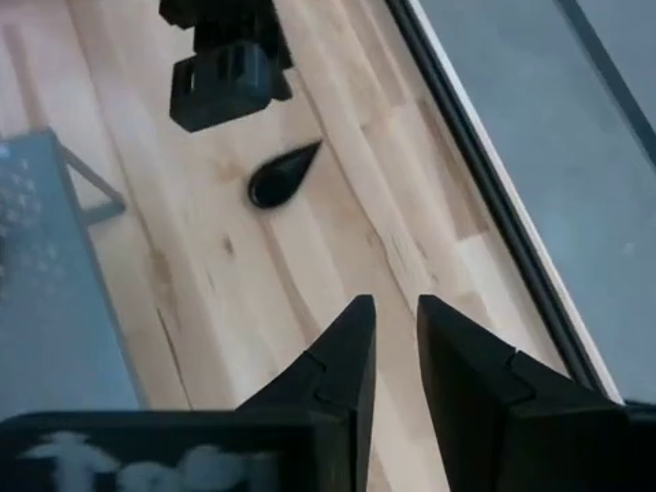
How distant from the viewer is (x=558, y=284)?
45.6 cm

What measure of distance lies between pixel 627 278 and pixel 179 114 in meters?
1.55

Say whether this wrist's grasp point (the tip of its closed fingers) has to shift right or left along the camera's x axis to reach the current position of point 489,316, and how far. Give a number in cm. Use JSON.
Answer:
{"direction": "right", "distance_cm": 15.1}

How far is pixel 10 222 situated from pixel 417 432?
373 mm

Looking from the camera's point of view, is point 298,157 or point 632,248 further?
point 632,248

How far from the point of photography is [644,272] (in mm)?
1368

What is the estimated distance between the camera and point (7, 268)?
294 millimetres

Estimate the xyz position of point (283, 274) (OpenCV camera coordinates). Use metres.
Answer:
(-0.044, 0.028, 0.457)

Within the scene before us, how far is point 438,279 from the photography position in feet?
1.52

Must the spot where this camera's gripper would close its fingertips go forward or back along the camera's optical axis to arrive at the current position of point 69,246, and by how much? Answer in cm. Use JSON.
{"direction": "forward", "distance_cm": 19.0}

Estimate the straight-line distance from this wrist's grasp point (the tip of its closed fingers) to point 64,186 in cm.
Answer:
28.5

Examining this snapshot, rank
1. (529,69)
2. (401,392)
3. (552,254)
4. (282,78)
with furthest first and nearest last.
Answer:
(529,69) > (552,254) > (401,392) > (282,78)

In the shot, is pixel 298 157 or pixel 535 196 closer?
pixel 298 157

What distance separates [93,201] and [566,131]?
1526 millimetres

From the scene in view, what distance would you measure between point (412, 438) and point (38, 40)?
57.4 cm

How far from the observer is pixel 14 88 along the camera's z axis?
19.23 inches

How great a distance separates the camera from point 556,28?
1.60 metres

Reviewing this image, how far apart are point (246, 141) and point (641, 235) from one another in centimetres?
146.3

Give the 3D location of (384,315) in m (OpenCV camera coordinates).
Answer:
(0.059, 0.070, 0.452)

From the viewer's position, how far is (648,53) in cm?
159.4

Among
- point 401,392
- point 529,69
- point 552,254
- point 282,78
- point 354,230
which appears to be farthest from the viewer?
point 529,69

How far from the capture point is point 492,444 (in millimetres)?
64

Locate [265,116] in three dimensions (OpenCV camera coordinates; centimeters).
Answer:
(-6.8, -14.3, 49.7)

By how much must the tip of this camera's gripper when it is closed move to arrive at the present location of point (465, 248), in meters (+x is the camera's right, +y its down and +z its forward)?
(0.130, -0.016, 0.364)

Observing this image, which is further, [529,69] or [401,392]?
[529,69]

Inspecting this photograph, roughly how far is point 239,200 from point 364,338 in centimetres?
41.0

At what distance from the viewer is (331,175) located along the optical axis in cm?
48.5
